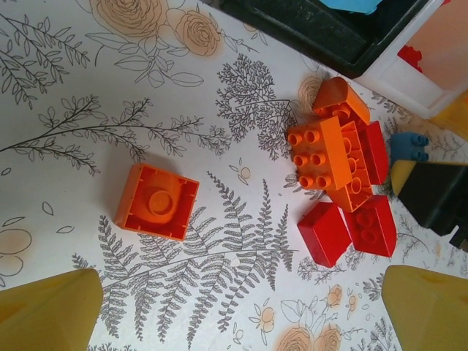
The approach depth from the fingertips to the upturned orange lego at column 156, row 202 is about 5.1 centimetres.
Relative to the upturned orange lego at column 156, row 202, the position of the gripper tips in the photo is lower.
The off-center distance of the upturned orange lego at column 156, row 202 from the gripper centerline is 4.1 centimetres to the left.
